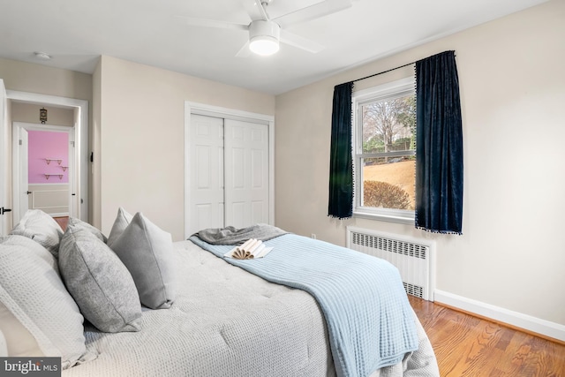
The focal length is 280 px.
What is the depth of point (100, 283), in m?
1.03
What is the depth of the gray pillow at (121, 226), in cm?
159.5
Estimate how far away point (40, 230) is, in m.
1.36
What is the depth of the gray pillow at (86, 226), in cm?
153.5
